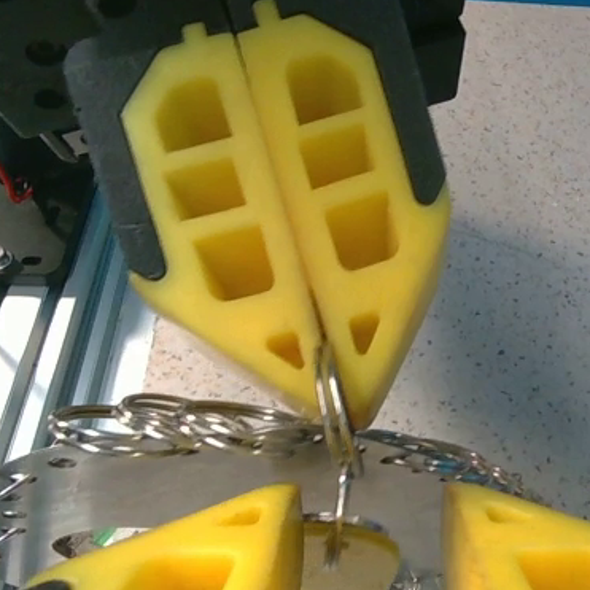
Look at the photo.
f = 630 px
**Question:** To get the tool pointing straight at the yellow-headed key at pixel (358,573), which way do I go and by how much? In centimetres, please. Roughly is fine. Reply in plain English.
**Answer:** The in-plane displacement between the gripper axis and the yellow-headed key at pixel (358,573) amounts to 0 centimetres to the left and 3 centimetres down.

